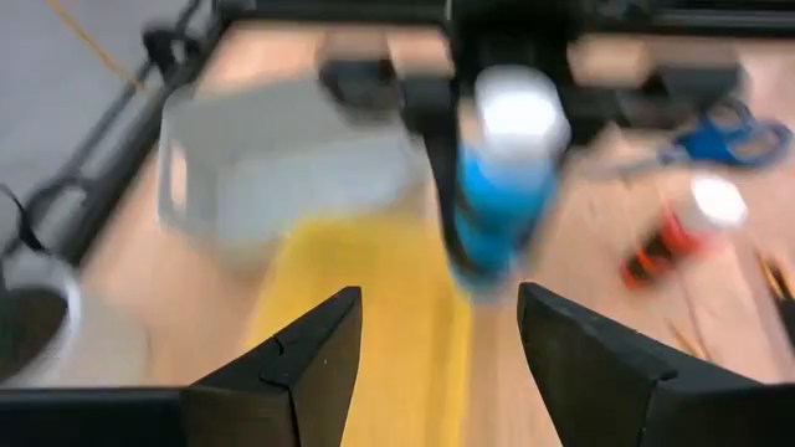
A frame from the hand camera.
how far ahead along the gripper direction is the bottle at (502, 186) -> 43 mm
camera image wise should i go up or down to be aiming at the bottle at (502, 186) -> up
Left or right of the claw is the bottle at (502, 186)? -> right
